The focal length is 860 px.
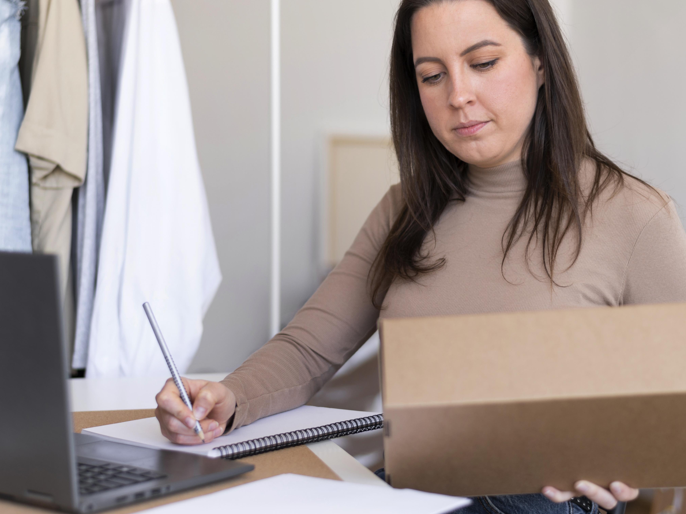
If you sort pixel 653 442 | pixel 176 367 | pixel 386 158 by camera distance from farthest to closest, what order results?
pixel 386 158 → pixel 176 367 → pixel 653 442

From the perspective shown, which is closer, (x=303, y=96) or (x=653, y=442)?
(x=653, y=442)

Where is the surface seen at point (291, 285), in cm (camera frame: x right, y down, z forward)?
(-19, 10, 317)

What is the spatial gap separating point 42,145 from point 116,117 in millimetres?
169

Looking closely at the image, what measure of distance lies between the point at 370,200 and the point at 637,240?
2144mm

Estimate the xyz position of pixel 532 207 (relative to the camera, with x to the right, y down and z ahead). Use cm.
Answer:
(27, -7, 121)

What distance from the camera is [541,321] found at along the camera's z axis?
70cm

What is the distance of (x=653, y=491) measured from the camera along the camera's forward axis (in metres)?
2.84

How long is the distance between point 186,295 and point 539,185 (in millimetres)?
774

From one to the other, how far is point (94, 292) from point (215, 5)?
0.95 m

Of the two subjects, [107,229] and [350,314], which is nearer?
[350,314]

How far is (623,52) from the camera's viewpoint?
2.99 m

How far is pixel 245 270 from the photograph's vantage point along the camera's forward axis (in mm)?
2302

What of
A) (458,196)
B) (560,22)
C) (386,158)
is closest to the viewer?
(458,196)

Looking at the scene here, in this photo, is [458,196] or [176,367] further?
[458,196]

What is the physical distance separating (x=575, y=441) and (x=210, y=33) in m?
1.81

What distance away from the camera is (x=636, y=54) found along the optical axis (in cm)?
292

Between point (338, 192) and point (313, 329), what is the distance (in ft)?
6.40

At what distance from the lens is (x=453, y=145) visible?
124 centimetres

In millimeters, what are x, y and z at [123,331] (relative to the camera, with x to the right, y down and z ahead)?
(-409, 138, 1598)

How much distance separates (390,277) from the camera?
126 centimetres

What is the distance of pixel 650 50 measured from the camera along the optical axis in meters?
2.85

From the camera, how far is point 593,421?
717 millimetres
